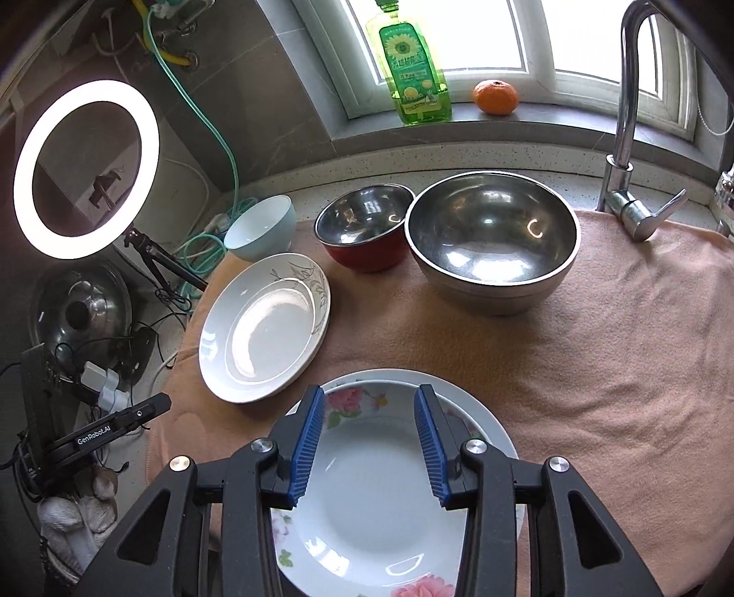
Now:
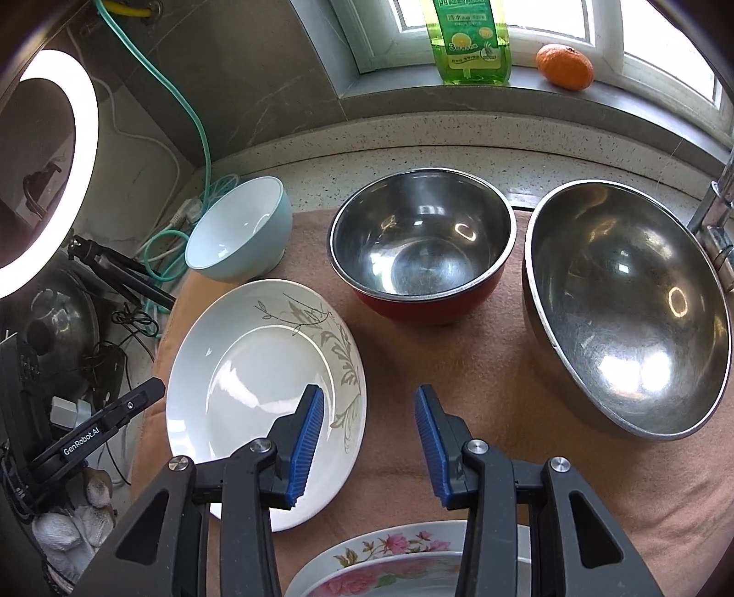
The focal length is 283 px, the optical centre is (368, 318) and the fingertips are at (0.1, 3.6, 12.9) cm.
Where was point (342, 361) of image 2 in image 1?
[321, 294]
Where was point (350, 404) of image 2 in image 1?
[322, 317]
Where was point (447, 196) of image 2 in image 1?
[384, 200]
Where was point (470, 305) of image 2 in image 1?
[394, 255]
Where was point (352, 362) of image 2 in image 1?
[326, 293]
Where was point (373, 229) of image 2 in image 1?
[343, 222]
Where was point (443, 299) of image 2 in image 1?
[369, 242]
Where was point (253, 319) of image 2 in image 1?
[267, 281]
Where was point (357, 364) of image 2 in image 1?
[328, 294]
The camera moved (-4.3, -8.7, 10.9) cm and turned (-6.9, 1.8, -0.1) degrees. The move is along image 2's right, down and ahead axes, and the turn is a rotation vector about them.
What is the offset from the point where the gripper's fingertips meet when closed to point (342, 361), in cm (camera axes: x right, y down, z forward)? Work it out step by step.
Same point in image 1: (321, 294)
Lens distortion: small
Without the rotation = (321, 294) rotated by (6.9, -1.8, 0.1) degrees = (311, 259)
Disparity in y = 259 - 361 = -102 px
Pixels from centre = 259 - 318 = -59 px
Depth = (focal length · move down - pixels from centre · move ahead) / disparity = (283 · (-8.7) - (-59) · 10.9) / (-102) = (-2462.1 - (-643.1)) / (-102) = -1819 / (-102) = 17.8 cm
Right of the camera = (x - centre x) · depth / focal length = (342 - 368) · 17.8 / 283 = -1.6 cm
Down from the camera = (y - centre y) · depth / focal length = (361 - 318) · 17.8 / 283 = 2.7 cm
Offset = (right, down, depth) - fingertips = (-1.6, 2.7, 17.8) - (0.1, 3.6, 12.9) = (-1.7, -0.9, 4.9) cm
If I closed now, would that point be between the fingertips? no
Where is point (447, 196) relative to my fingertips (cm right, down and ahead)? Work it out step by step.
Same point in image 1: (384, 200)
Lens distortion: too large to triangulate
Depth by eye ≈ 17.5 cm
Right of the camera ≈ 5.4 cm
Down from the camera ≈ -8.3 cm
Offset = (right, down, depth) - fingertips = (5.4, -8.3, 17.5) - (0.1, 3.6, 12.9) = (5.3, -11.9, 4.6) cm
If I closed now, would that point be between the fingertips? no
